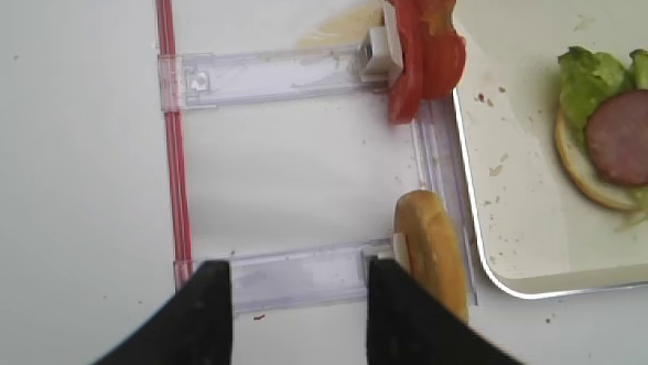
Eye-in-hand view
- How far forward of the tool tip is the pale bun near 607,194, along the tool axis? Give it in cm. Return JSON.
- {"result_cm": 21.4}
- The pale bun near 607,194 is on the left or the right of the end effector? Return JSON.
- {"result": "right"}
